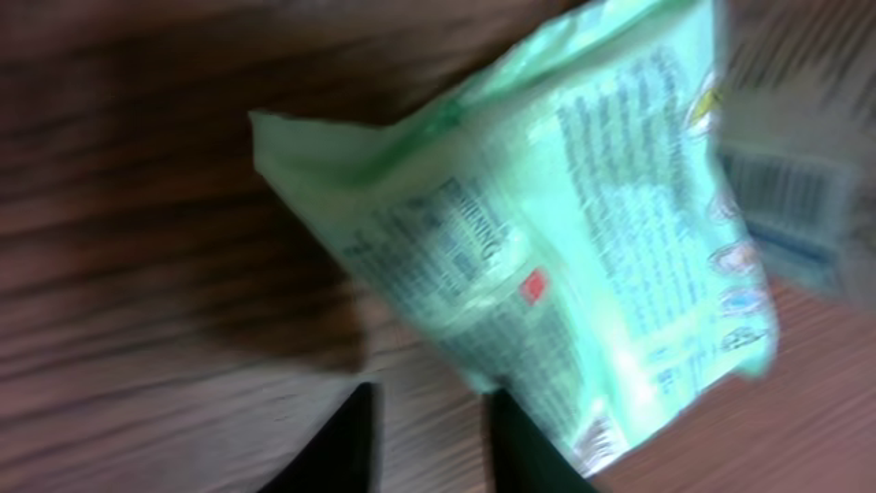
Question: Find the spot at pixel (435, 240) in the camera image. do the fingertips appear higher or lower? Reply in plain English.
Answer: The fingertips are lower in the camera image.

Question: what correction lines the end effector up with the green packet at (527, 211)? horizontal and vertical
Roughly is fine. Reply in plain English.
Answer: Needs 2 centimetres right and 4 centimetres up to point at the green packet at (527, 211).

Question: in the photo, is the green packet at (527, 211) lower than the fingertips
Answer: No.

